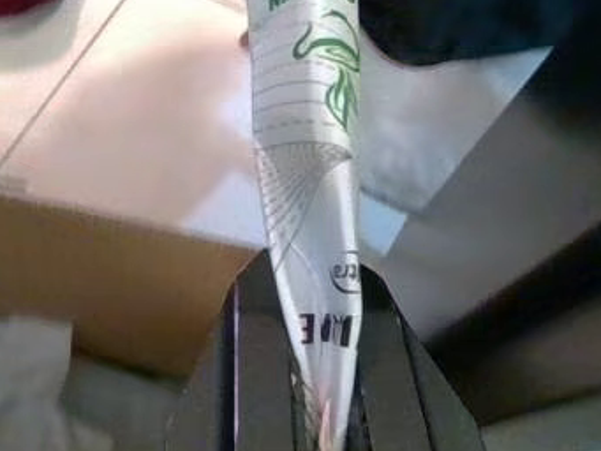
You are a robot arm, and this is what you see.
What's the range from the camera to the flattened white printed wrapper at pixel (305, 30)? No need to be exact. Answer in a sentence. The flattened white printed wrapper at pixel (305, 30) sits about 88 millimeters away.
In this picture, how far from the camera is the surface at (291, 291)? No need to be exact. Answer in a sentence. The surface at (291, 291) sits about 79 millimeters away.
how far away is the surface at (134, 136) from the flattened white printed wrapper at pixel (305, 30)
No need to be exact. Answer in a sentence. I get 789 millimeters.
